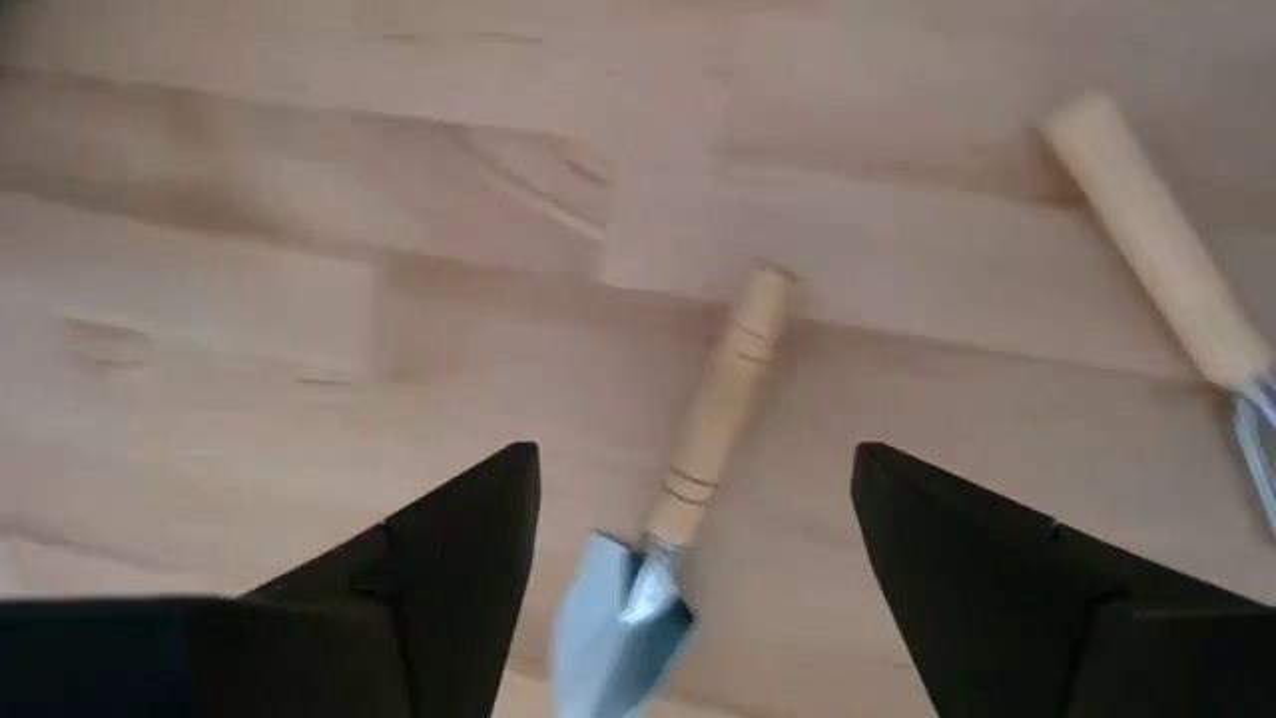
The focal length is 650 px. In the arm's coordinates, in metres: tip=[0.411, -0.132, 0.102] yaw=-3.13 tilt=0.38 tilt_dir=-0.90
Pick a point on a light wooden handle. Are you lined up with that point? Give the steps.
Light wooden handle: pixel (746, 346)
Where the gripper would land: (749, 410)
Gap right in the picture ≈ -0.001 m
Gap up in the picture ≈ 0.020 m
Picture right, in the arm's axes = (cos(yaw), sin(yaw)) = (cos(-3.13), sin(-3.13)) = (-1.000, -0.012)
Picture up, in the arm's axes = (-sin(yaw), cos(yaw)) = (0.012, -1.000)
Move = gap right × picture right + gap up × picture up = -0.001 × (-1.000, -0.012) + 0.020 × (0.012, -1.000) = (0.001, -0.020) m
Goal = tip + move = (0.411, -0.132) + (0.001, -0.020) = (0.412, -0.152) m
Distance to move = √(0.001² + (-0.020)²) = 0.02002 m
Lined up (within 0.02 m)? 0.02002 ≥ 0.02, so no
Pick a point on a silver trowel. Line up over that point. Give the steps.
Silver trowel: pixel (627, 619)
Where the gripper would land: (749, 410)
Gap right in the picture ≈ -0.041 m
Gap up in the picture ≈ -0.074 m
Picture right, in the arm's axes = (cos(yaw), sin(yaw)) = (cos(-3.13), sin(-3.13)) = (-1.000, -0.012)
Picture up, in the arm's axes = (-sin(yaw), cos(yaw)) = (0.012, -1.000)
Move = gap right × picture right + gap up × picture up = -0.041 × (-1.000, -0.012) + (-0.074) × (0.012, -1.000) = (0.040, 0.074) m
Goal = tip + move = (0.411, -0.132) + (0.040, 0.074) = (0.451, -0.058) m
Distance to move = √(0.040² + 0.074²) = 0.084 m
Lined up before moving (within 0.02 m)? 0.084 ≥ 0.02, so no
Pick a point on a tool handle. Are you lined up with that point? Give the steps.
Tool handle: pixel (1091, 138)
Where the gripper would land: (749, 410)
Gap right in the picture ≈ 0.094 m
Gap up in the picture ≈ 0.078 m
Picture right, in the arm's axes = (cos(yaw), sin(yaw)) = (cos(-3.13), sin(-3.13)) = (-1.000, -0.012)
Picture up, in the arm's axes = (-sin(yaw), cos(yaw)) = (0.012, -1.000)
Move = gap right × picture right + gap up × picture up = 0.094 × (-1.000, -0.012) + 0.078 × (0.012, -1.000) = (-0.093, -0.079) m
Goal = tip + move = (0.411, -0.132) + (-0.093, -0.079) = (0.318, -0.211) m
Distance to move = √((-0.093)² + (-0.079)²) = 0.122 m
Lined up (within 0.02 m)? 0.122 ≥ 0.02, so no
